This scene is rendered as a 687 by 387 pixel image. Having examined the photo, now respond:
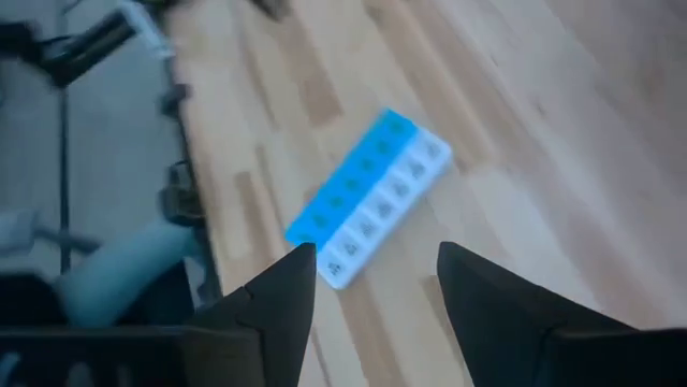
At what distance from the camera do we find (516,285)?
0.246 ft

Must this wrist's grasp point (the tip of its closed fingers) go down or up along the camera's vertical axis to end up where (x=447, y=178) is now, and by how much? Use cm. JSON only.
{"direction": "up", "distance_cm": 3.7}

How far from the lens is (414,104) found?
1.373 ft

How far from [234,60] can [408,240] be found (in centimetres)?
40.2

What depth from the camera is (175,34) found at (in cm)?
63.2

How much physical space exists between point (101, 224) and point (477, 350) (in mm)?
2015

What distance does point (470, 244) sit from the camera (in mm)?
352

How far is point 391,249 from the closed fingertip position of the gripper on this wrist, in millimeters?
277

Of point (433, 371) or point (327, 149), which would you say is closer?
point (433, 371)

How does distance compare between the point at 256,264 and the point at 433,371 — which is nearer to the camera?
the point at 433,371

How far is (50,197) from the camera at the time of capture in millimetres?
1936

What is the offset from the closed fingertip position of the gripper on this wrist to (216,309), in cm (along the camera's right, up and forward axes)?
(-3.5, -0.3, -4.4)

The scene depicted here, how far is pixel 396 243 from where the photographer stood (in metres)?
0.380

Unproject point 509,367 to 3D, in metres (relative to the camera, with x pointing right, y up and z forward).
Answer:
(0.033, -0.034, 0.069)

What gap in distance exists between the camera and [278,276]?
0.259 ft

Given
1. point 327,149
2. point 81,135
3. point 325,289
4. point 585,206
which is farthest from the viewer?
point 81,135

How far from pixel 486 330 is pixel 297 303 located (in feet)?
0.140

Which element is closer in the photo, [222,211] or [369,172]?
[369,172]

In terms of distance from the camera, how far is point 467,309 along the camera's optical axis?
0.086m

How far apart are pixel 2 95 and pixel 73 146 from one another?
3.880 feet

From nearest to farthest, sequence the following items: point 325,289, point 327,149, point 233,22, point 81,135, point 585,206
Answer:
point 585,206 < point 325,289 < point 327,149 < point 233,22 < point 81,135

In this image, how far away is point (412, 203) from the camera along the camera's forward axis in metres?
0.357

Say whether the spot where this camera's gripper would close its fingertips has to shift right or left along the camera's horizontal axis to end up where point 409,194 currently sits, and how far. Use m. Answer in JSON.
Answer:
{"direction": "right", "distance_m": 0.056}

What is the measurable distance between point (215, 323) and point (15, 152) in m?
3.041

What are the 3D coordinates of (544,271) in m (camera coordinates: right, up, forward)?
(0.187, -0.071, 0.323)

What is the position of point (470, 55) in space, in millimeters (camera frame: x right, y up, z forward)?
(150, 167, 411)

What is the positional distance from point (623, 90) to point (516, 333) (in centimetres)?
39.0
